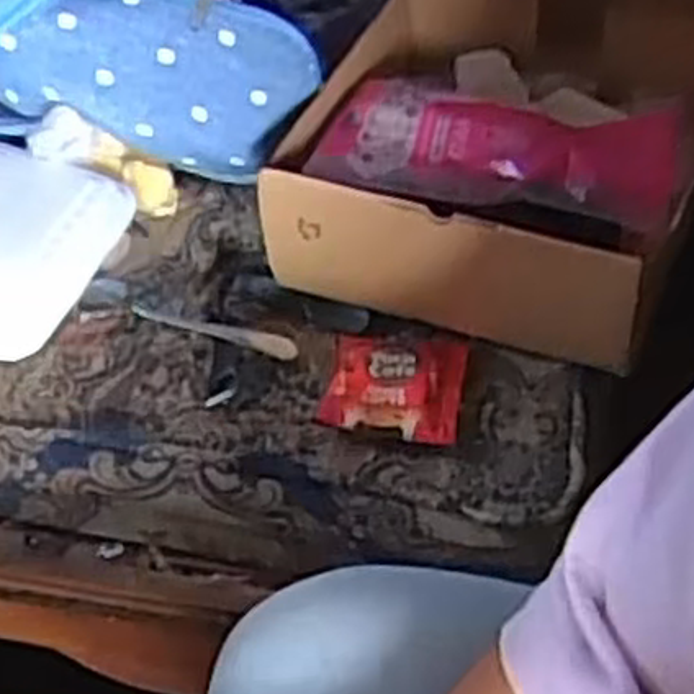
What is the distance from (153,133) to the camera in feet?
2.722

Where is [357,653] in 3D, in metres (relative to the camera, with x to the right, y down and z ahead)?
(0.005, 0.133, 0.507)

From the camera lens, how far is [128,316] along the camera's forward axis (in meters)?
0.805

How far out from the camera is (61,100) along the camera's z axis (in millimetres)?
818

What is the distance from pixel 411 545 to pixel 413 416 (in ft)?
0.263

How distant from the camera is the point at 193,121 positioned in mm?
820

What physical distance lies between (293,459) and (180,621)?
0.441ft

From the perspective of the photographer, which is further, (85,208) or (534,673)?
(85,208)

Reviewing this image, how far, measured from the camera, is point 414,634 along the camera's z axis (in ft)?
1.677

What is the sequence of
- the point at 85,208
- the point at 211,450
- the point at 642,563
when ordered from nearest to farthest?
the point at 642,563
the point at 211,450
the point at 85,208

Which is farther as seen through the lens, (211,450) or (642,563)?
(211,450)

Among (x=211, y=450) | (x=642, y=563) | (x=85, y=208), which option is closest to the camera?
(x=642, y=563)

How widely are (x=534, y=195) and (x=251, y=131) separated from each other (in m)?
0.200

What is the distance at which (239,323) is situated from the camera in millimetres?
826

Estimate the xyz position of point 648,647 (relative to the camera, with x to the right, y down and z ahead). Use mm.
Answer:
(112, 111, 435)

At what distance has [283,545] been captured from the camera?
71.5 centimetres

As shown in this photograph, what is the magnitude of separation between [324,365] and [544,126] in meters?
0.213

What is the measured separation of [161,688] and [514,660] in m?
0.424

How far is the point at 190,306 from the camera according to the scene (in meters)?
0.836

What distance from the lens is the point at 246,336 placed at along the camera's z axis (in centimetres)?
78.7

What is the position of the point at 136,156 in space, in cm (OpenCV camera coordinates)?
(-15.0, -13.5, 85.6)

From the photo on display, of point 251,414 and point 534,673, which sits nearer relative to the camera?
point 534,673

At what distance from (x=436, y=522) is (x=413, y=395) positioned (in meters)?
0.087
